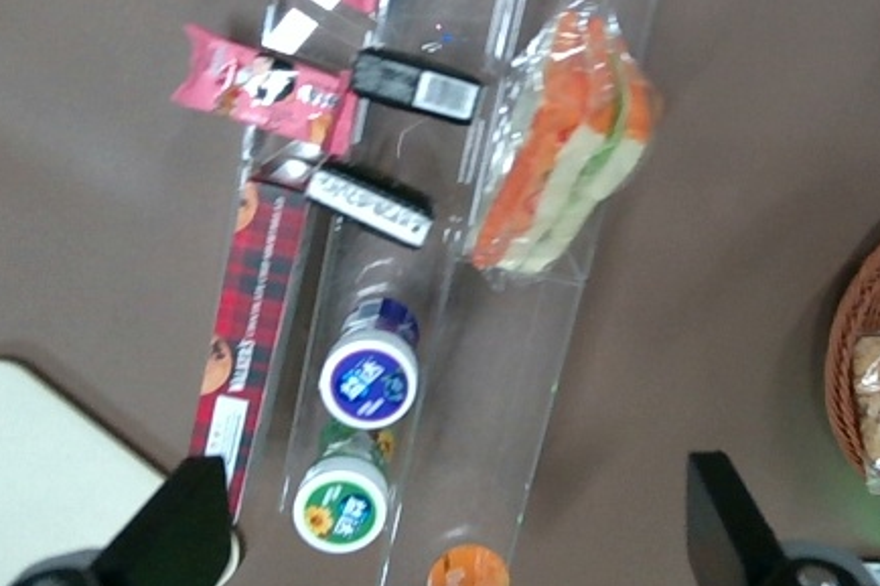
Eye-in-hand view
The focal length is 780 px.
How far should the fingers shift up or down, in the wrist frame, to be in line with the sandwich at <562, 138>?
Up: 0.051 meters

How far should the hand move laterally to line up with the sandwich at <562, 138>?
Right: 0.031 meters

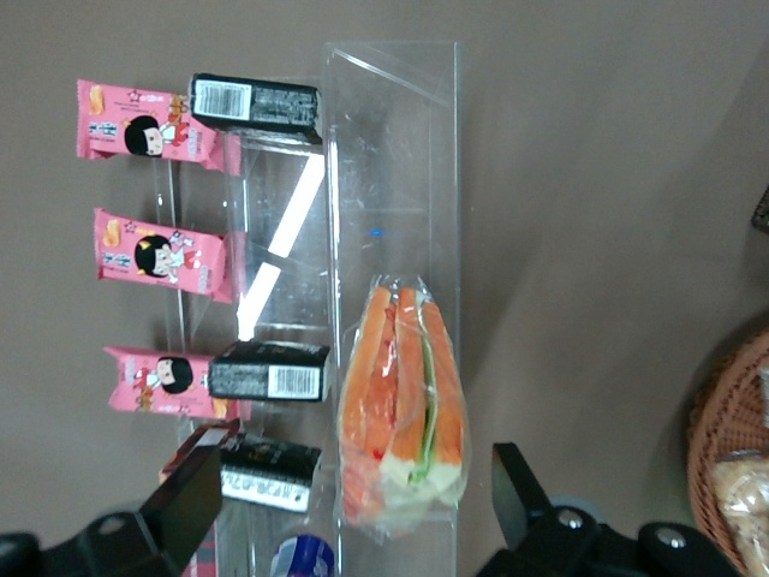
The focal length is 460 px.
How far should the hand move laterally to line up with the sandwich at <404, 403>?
Right: 0.015 meters

